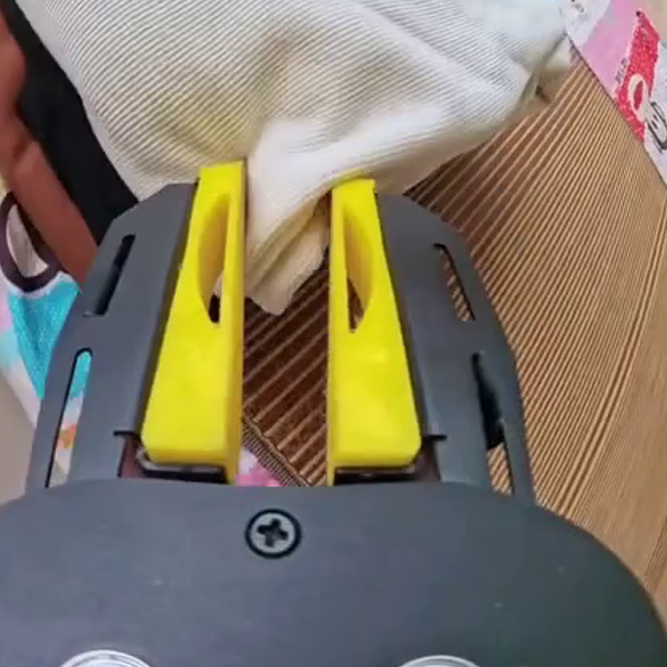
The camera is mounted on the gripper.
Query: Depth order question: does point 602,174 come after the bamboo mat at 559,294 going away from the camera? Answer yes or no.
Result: yes
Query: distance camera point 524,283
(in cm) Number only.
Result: 54.6
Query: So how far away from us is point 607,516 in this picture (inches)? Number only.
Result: 23.5
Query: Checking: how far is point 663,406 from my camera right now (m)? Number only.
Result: 0.706
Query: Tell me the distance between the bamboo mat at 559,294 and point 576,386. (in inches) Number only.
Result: 5.0
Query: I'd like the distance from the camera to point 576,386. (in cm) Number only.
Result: 57.8
